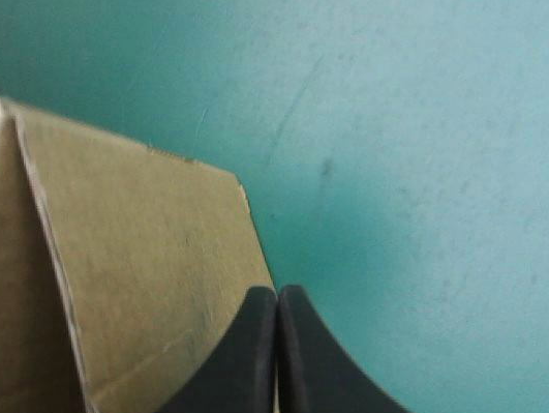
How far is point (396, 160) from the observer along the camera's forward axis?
10.11 inches

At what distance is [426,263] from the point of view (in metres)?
0.257

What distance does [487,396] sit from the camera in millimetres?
256

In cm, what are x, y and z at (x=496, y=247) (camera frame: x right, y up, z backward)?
(10.8, -2.0, -25.2)

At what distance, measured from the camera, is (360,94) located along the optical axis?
25.8 cm

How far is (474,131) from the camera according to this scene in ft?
0.826

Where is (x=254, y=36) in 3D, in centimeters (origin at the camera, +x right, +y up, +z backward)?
(-1.0, 8.8, -26.4)

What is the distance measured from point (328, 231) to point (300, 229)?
0.014 m

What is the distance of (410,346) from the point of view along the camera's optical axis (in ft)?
0.851

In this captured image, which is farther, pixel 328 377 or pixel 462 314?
pixel 462 314

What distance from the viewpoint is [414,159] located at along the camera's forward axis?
256 mm

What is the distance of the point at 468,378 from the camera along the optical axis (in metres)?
0.256

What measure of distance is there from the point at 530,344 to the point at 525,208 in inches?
2.56

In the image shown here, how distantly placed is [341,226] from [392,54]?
90mm

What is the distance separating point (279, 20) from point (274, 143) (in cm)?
6.4

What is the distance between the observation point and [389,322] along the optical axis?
26.0 centimetres

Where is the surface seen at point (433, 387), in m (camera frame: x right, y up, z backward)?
(0.079, -0.089, -0.259)

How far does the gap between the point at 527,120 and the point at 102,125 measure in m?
0.217

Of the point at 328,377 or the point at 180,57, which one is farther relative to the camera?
the point at 180,57

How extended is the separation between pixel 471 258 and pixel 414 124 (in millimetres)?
71

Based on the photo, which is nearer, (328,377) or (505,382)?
(328,377)
